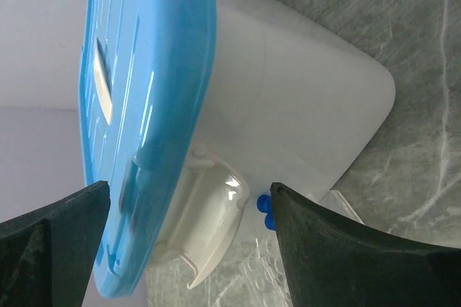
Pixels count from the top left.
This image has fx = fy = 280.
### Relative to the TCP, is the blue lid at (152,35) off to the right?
Nope

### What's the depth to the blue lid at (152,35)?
10.2 centimetres

